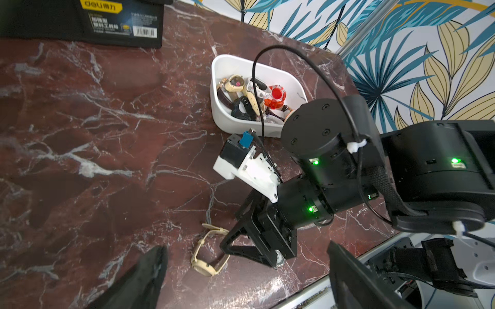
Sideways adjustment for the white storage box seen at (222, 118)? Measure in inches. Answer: left 1.9
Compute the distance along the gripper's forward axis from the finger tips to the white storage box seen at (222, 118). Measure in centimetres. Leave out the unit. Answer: 26.2
